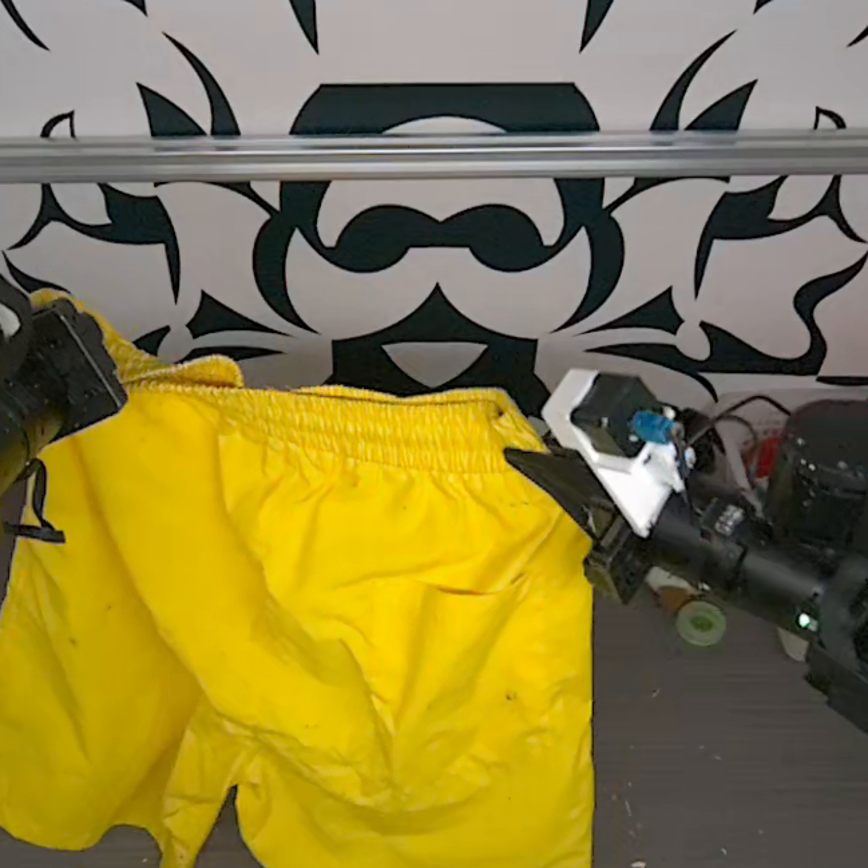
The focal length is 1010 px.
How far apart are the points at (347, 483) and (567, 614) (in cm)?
17.0
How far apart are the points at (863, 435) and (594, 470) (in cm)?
12.5
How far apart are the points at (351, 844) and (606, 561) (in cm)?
39.1
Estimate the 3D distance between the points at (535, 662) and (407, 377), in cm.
58.9
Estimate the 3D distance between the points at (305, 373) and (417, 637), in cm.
57.9
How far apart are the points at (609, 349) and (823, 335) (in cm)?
24.0
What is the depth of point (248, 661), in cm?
74.6
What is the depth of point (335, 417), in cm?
62.9
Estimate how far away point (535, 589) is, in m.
0.651
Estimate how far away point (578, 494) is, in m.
0.600
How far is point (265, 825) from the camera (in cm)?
81.4
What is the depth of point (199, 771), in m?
0.809
